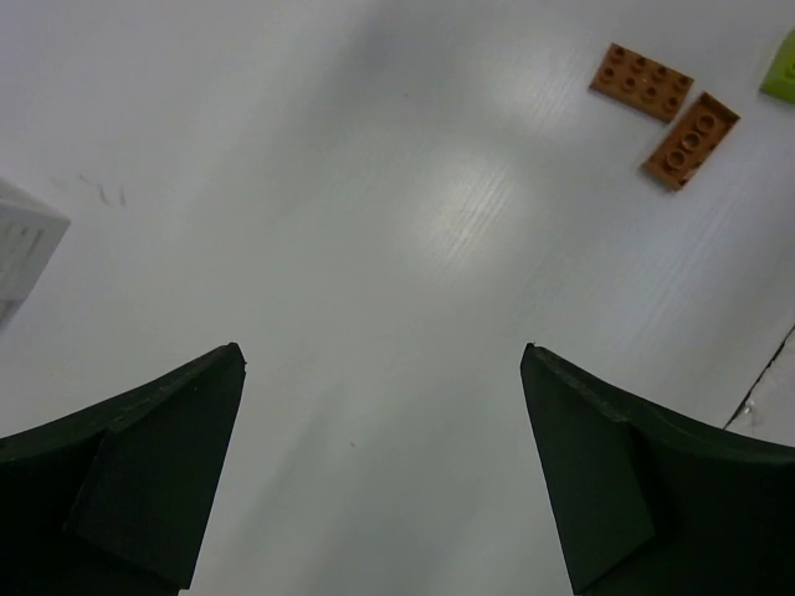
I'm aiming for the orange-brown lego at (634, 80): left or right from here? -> right
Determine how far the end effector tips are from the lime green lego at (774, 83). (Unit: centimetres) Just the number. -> 35.9
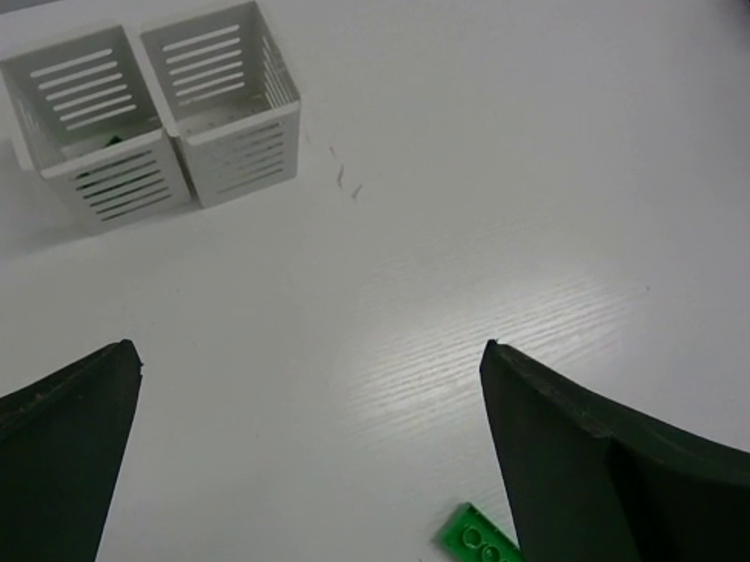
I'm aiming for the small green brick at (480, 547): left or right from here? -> right
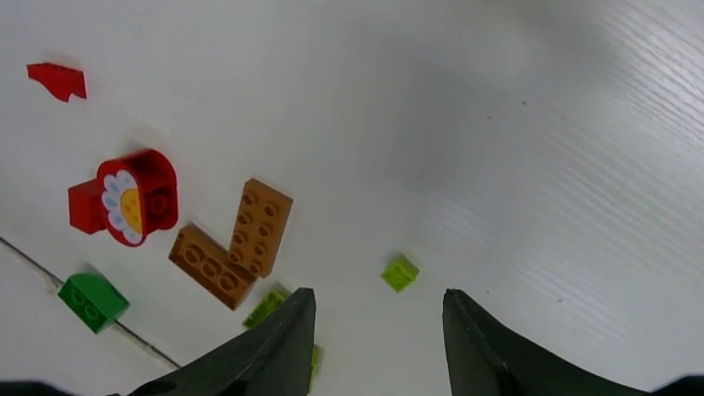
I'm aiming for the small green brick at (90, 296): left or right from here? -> left
